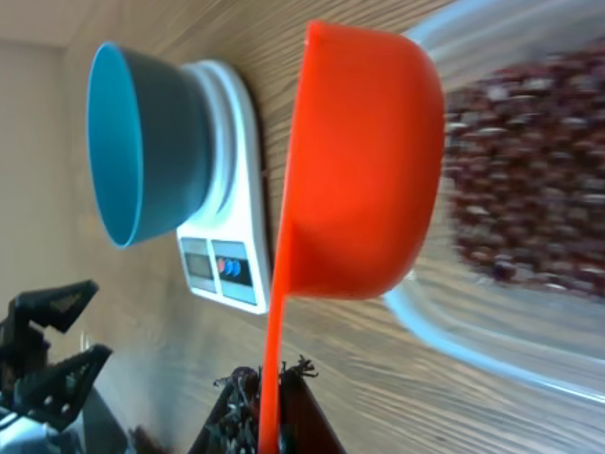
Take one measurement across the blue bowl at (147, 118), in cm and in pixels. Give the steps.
Physical span ≈ 13.5 cm
Edge pixels: (136, 53), (160, 233)
Span in pixels = √((160 − 136)² + (233 − 53)²) = 182 px
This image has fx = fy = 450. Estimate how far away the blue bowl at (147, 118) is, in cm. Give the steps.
Depth = focal length × physical span / span in pixels = 450 × 13.5 / 182 = 33.4 cm
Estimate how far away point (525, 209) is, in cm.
16.6
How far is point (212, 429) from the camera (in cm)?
6.7
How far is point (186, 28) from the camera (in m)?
0.476
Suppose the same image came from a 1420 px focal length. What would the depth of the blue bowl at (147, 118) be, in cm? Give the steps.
Depth = focal length × physical span / span in pixels = 1420 × 13.5 / 182 = 105.3 cm
